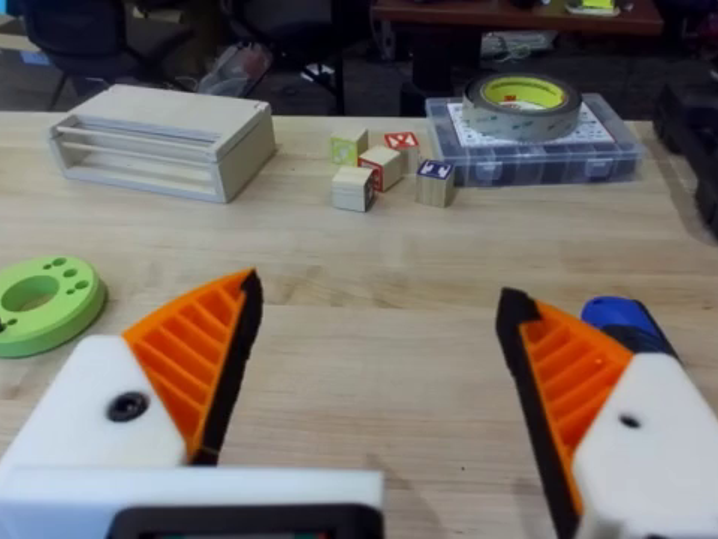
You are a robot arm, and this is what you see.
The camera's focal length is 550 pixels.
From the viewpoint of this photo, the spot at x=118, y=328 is 39.3 cm away.
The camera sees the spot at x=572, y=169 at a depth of 50.7 cm.
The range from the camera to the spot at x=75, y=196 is 52.5 cm.
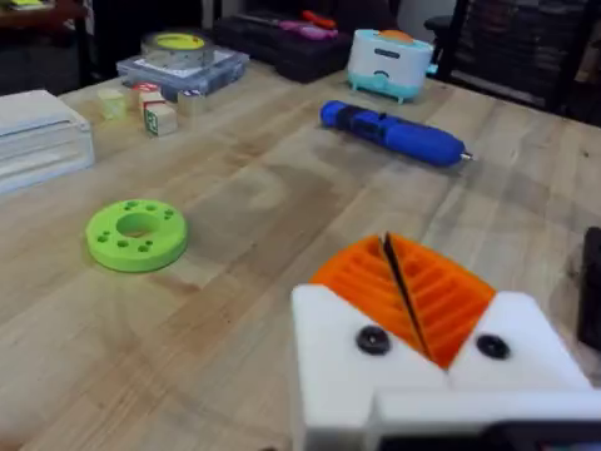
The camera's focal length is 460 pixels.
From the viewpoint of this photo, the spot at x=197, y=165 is 54.2 cm away.
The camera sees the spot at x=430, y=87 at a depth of 89.9 cm.
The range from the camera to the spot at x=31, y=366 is 30.2 cm.
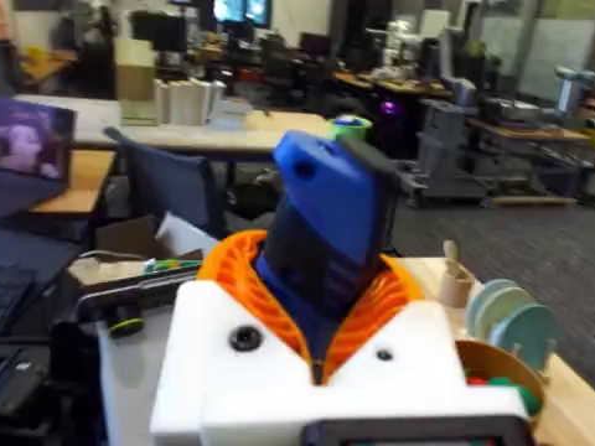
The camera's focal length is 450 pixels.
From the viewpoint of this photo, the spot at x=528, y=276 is 299.5 cm away.
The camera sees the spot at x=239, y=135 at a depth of 225.7 cm.
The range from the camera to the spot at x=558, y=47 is 548.8 cm.
